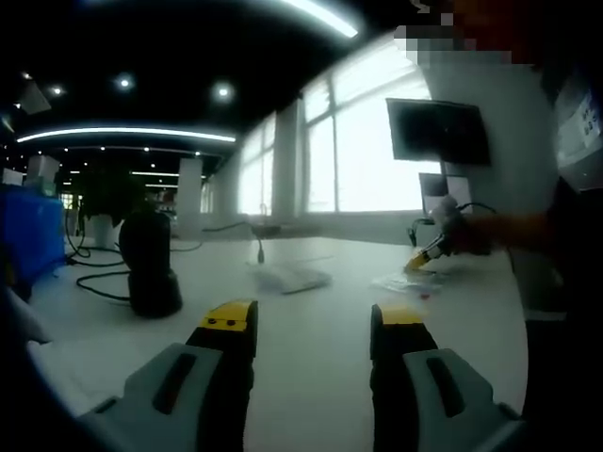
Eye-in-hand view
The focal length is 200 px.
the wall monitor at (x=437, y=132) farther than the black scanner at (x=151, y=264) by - 0.6 meters.
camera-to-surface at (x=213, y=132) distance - 3.3 meters.
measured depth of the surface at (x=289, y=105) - 2.6 meters.
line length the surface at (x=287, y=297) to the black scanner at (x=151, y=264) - 0.2 meters.
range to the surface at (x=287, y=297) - 0.3 meters.
